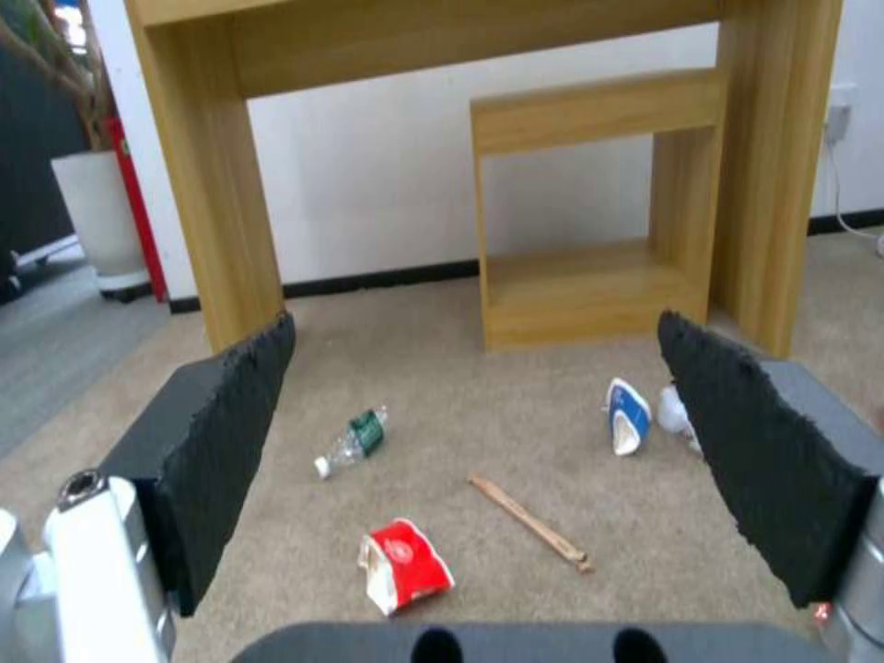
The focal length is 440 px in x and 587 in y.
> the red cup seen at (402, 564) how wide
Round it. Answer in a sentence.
The span of the red cup seen at (402, 564) from edge to edge is 4 inches.
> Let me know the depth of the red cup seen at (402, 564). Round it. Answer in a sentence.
The picture puts the red cup seen at (402, 564) at a depth of 26 inches.
